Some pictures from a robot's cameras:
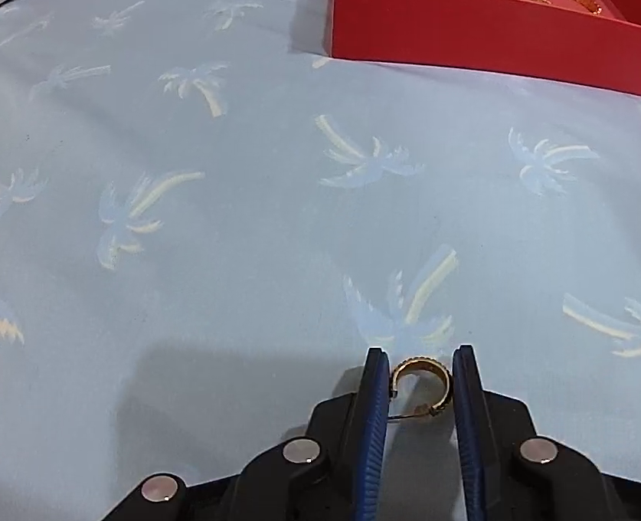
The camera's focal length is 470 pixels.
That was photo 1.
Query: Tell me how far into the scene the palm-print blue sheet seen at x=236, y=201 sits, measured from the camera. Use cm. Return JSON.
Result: {"value_cm": 17.3}
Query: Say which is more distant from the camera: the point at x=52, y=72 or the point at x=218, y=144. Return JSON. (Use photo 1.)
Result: {"value": "point at x=52, y=72"}
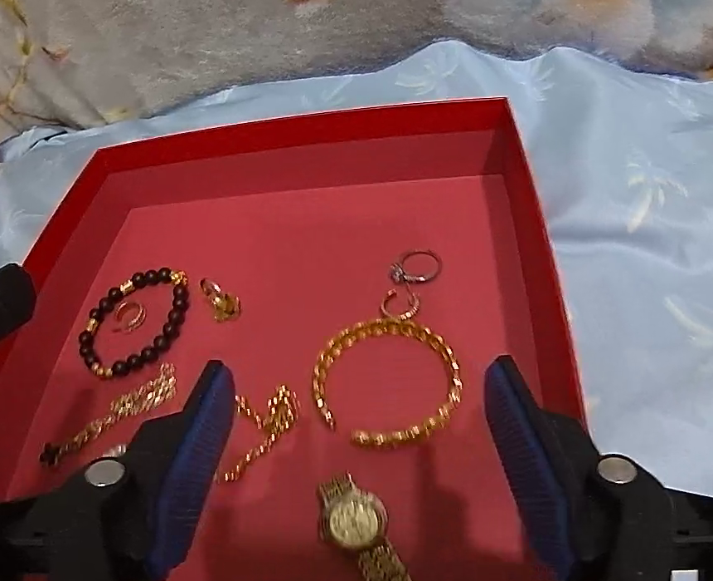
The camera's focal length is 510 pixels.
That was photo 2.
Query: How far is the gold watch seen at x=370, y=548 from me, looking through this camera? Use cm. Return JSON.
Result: {"value_cm": 15.9}
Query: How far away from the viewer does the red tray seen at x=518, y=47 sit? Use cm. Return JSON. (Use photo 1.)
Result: {"value_cm": 21.8}
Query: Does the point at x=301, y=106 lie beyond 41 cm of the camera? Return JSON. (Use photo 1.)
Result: {"value": false}
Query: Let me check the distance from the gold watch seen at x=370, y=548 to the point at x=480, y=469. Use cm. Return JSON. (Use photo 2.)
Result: {"value_cm": 4.9}
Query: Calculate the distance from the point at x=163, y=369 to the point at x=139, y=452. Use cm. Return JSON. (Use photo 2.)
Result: {"value_cm": 15.1}
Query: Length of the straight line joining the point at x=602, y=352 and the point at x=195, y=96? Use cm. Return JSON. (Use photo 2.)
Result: {"value_cm": 37.8}
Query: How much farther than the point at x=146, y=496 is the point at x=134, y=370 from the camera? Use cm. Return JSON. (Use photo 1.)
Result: {"value_cm": 6.0}
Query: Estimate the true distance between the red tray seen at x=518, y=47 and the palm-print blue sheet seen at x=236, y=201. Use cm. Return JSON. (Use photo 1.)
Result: {"value_cm": 17.0}
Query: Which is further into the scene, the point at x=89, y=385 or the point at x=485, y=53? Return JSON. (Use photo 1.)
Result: {"value": "point at x=485, y=53"}
